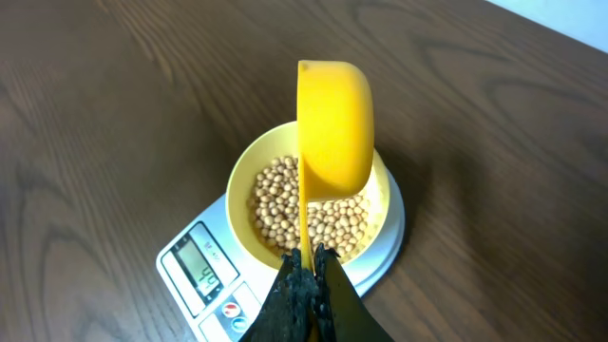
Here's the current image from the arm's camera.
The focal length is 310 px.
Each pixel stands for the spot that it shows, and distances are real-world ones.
point-to-point distance the point at (287, 287)–the point at (46, 300) = 35.9 centimeters
point-to-point distance the point at (32, 170)–the point at (492, 78) = 55.7 centimeters
point-to-point distance the point at (129, 23)–the point at (240, 99) = 26.3 centimeters
